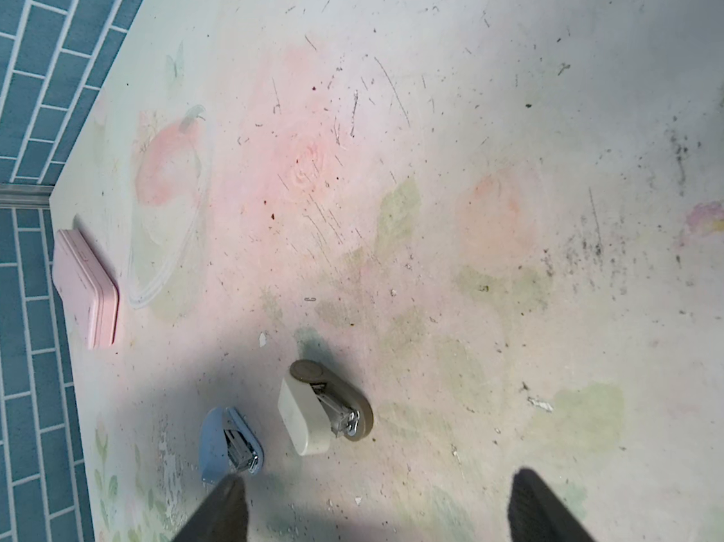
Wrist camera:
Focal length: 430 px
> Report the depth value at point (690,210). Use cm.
It's roughly 16.3 centimeters from the lens.
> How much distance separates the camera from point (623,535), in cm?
18.9 centimeters, roughly.
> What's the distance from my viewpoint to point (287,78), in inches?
It's about 12.8 inches away.
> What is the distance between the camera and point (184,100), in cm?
It's roughly 43.8 centimeters from the lens.
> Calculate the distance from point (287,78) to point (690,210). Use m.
~0.269 meters
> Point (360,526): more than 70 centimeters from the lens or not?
No.
